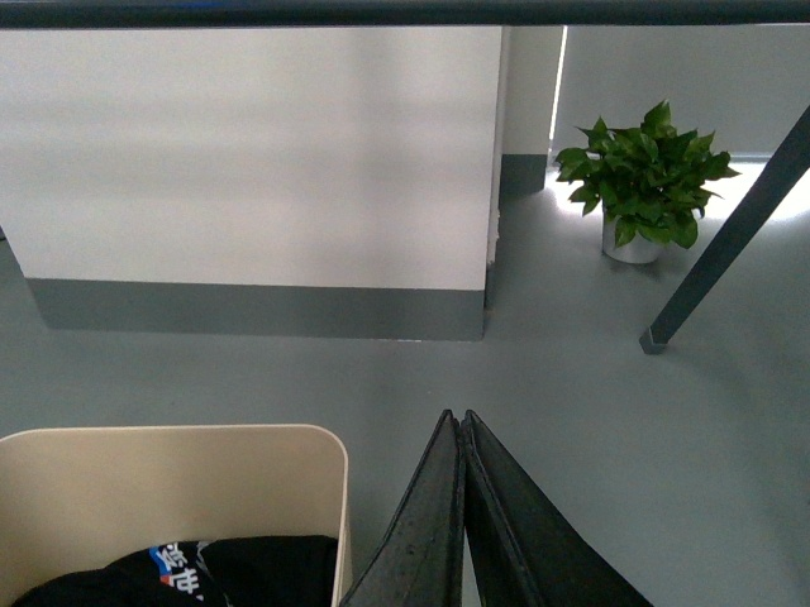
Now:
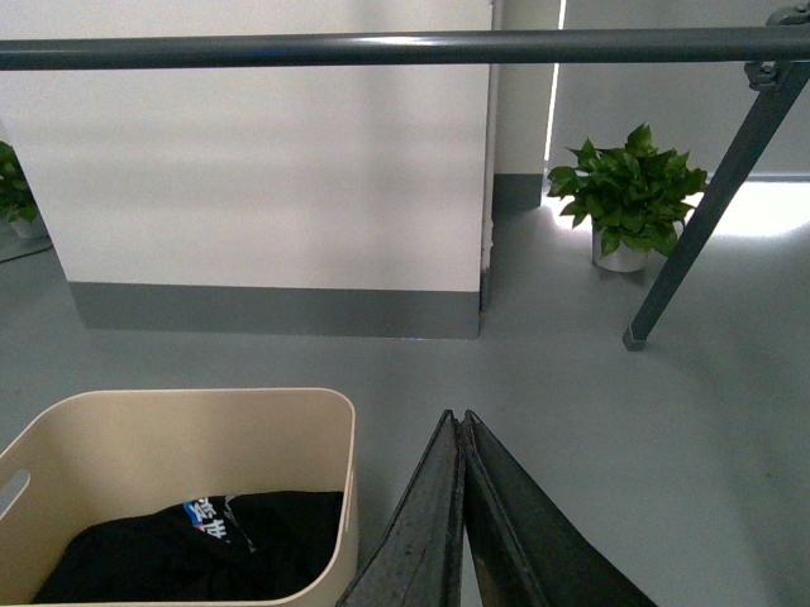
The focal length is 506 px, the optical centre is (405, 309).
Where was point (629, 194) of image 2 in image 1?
[647, 179]
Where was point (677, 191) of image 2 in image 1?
[698, 176]
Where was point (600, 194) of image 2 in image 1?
[614, 179]
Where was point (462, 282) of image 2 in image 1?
[466, 279]
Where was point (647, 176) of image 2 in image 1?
[665, 159]
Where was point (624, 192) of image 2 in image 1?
[641, 178]
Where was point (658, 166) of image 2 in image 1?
[678, 148]
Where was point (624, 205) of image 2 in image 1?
[641, 192]
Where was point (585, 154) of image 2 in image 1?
[597, 135]
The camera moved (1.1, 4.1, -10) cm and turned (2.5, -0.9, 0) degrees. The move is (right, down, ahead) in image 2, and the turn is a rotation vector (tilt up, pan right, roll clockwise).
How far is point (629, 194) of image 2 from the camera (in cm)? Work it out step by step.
In image 1: (647, 179)
Lens distortion: small
With the camera's turn undone = (647, 179) rotated by (-2.5, 0.9, 0) degrees = (654, 201)
Disparity in x = 654 - 629 = 25 px
Pixels from centre = 654 - 405 = 249 px
Depth = (focal length · move right - pixels from centre · move ahead) / disparity = (506 · 1.1 - 249 · (-10)) / 25 = (556.6 - (-2490)) / 25 = 3046.6 / 25 = 121.9 cm
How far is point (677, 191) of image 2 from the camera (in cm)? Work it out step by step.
In image 1: (698, 176)
Lens distortion: small
With the camera's turn undone = (698, 176) rotated by (-2.5, 0.9, 0) degrees = (706, 198)
Disparity in x = 706 - 677 = 29 px
Pixels from centre = 706 - 405 = 301 px
Depth = (focal length · move right - pixels from centre · move ahead) / disparity = (506 · 1.1 - 301 · (-10)) / 29 = (556.6 - (-3010)) / 29 = 3566.6 / 29 = 123.0 cm
